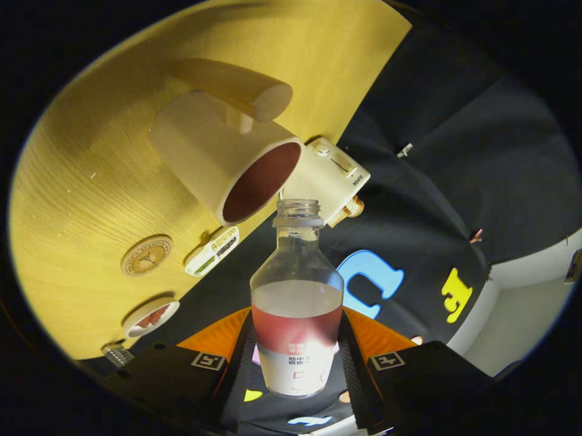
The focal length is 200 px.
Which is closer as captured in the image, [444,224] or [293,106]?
[293,106]

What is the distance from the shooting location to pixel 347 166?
0.419 meters

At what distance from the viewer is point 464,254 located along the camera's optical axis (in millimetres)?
924

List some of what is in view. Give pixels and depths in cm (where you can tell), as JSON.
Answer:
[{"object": "cup", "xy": [223, 161], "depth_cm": 10.2}, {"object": "round coaster", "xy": [147, 255], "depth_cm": 20.1}, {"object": "yellowish wood-grain counter", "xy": [90, 181]}, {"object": "pale plain wall", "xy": [521, 303]}]

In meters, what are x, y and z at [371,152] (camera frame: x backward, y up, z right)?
(-1.006, 0.429, 0.451)

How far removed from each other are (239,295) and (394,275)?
2.210 feet

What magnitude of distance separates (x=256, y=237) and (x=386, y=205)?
654 mm

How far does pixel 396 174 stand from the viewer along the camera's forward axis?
1.003m

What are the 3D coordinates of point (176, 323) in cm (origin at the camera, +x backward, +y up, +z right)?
(-54.8, -44.2, -43.5)

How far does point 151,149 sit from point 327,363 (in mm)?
246

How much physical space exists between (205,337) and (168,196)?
178mm

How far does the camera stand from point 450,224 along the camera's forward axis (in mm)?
982

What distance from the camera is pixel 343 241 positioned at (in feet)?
2.632

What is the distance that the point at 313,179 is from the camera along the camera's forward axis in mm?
417

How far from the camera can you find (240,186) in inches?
5.98

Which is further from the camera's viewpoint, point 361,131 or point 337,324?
point 361,131

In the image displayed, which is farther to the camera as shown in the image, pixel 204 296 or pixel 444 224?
pixel 444 224

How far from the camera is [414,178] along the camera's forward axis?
38.87 inches
